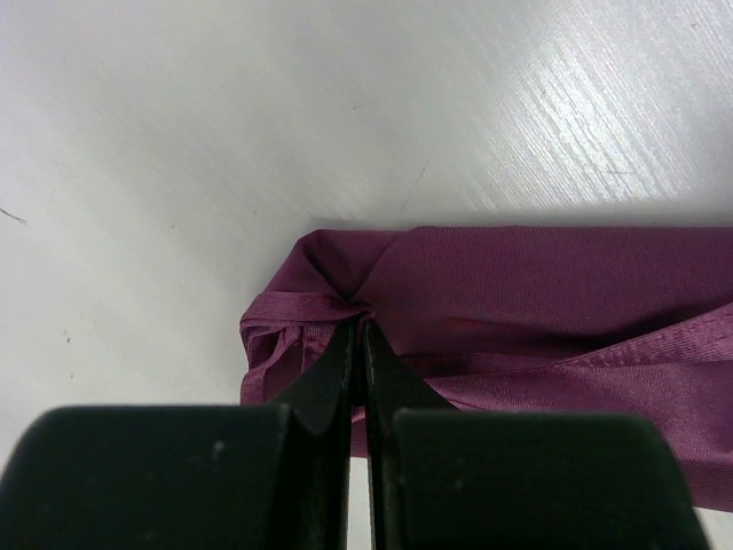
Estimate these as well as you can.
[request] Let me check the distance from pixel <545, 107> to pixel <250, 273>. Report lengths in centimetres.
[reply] 10.7 cm
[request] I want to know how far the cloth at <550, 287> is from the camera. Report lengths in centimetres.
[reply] 13.4 cm
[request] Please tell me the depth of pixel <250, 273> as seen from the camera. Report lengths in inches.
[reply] 6.1 in
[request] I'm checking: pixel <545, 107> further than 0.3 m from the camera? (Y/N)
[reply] N
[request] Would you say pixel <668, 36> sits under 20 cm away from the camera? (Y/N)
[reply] Y
